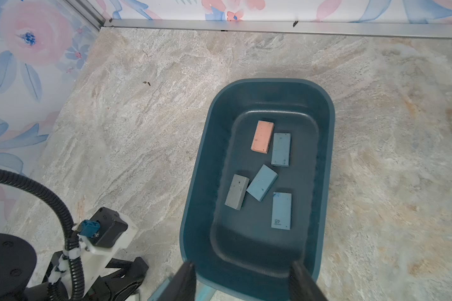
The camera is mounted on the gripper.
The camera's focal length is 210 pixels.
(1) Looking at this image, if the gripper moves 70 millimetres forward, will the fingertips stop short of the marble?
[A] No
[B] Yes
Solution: B
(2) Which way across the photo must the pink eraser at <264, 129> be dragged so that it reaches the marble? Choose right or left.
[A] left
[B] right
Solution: B
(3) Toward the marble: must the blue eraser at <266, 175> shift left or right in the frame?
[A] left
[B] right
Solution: B
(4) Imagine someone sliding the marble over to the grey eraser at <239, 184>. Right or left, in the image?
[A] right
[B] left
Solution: B
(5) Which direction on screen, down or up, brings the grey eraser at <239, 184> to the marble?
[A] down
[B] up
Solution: A
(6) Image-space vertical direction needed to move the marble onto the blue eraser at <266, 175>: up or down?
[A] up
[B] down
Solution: A
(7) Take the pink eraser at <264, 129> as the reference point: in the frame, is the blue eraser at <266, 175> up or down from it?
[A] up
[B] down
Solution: B
